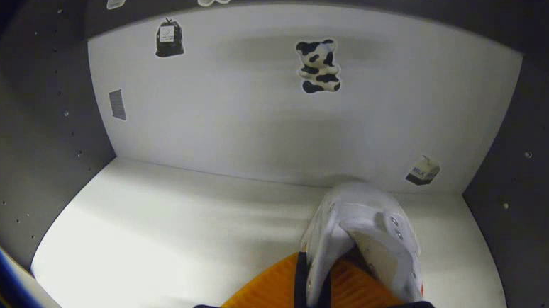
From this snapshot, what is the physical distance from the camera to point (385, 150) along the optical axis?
20.3 centimetres

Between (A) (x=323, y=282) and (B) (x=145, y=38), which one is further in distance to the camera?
(B) (x=145, y=38)

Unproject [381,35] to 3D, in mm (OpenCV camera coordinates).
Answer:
(81, -107, 142)

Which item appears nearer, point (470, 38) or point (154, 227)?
point (470, 38)

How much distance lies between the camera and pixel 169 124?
24.4 centimetres

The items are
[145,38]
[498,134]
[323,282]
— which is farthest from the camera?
[145,38]

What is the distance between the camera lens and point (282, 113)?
206mm

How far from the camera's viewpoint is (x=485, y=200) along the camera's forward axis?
0.159 metres

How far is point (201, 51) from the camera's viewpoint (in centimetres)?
18.5

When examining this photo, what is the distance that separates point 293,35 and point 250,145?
0.129 m

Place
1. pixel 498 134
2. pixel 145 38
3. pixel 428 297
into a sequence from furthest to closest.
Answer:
pixel 145 38
pixel 498 134
pixel 428 297

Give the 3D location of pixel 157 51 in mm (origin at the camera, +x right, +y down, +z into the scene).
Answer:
(-127, -118, 192)

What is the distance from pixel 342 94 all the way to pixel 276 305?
0.178 m

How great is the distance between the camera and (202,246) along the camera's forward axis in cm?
18.8

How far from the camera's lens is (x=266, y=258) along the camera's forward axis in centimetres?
17.7

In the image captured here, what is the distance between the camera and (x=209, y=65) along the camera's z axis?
0.630ft

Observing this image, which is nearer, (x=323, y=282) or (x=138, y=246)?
(x=323, y=282)

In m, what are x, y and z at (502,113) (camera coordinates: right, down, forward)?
(0.228, -0.046, 0.139)

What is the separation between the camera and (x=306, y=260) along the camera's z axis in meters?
0.124

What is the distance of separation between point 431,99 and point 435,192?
0.442 feet

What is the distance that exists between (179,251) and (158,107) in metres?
0.175

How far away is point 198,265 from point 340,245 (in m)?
0.127

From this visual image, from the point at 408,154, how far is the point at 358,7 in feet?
0.538
